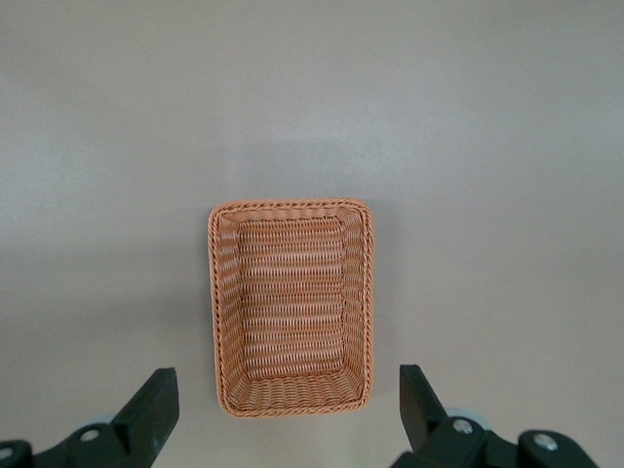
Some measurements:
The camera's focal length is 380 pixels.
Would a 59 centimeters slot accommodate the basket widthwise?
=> Yes.
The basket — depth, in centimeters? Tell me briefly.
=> Close to 61.4 centimeters.
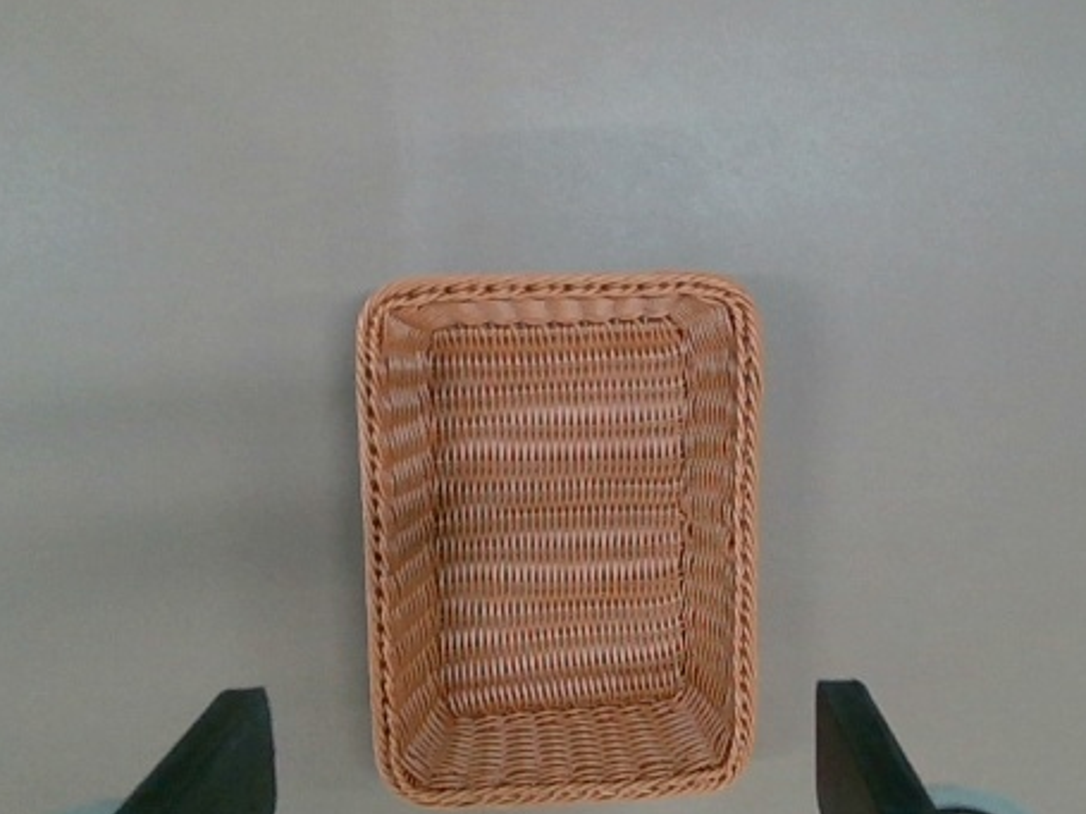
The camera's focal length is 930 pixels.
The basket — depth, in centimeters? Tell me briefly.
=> Close to 61.4 centimeters.
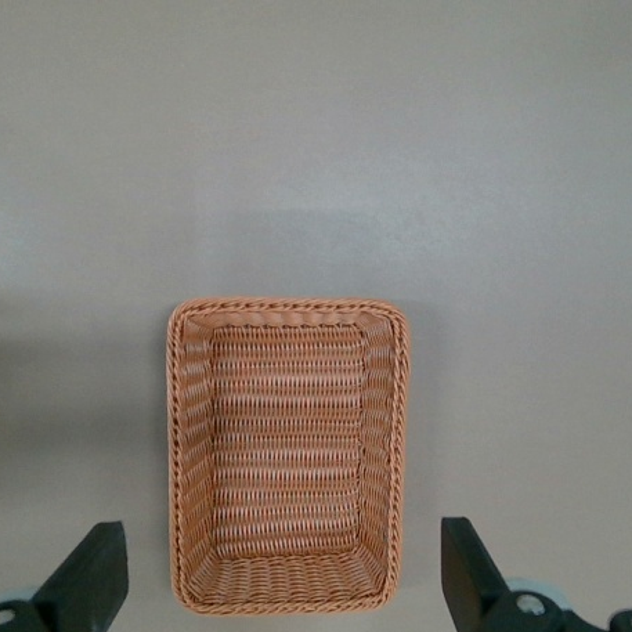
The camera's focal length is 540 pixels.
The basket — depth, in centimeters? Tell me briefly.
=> Close to 59.4 centimeters.
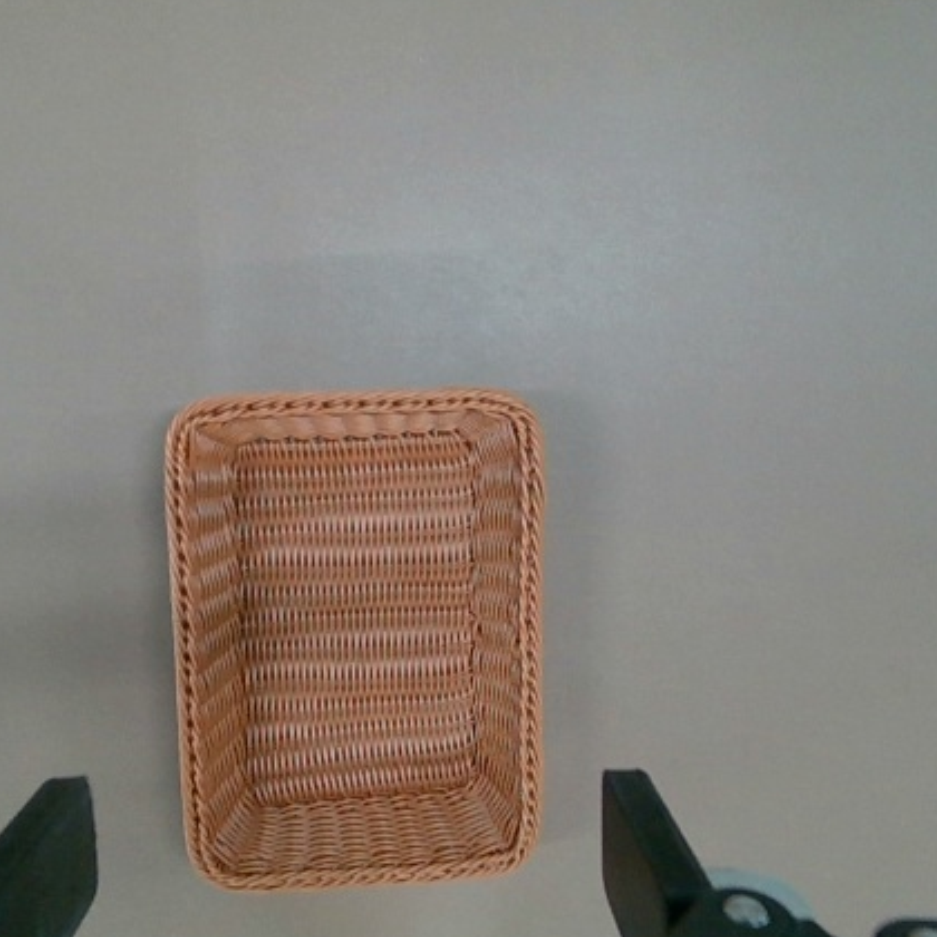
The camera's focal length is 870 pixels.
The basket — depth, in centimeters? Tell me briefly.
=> Close to 61.4 centimeters.
